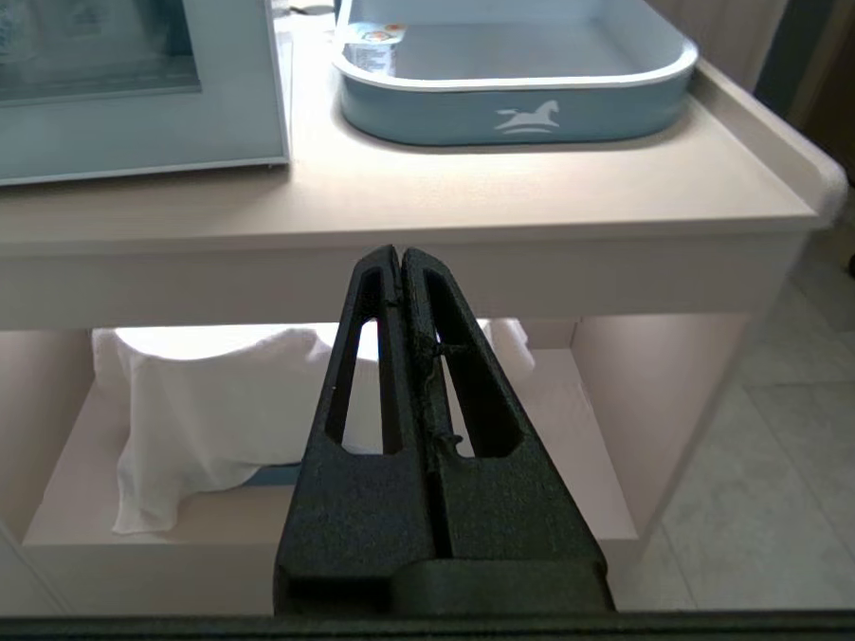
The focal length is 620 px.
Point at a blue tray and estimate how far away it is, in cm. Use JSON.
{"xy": [512, 64], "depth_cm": 71.7}
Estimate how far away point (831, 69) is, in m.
2.016
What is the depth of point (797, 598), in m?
1.114
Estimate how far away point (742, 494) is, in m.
1.257
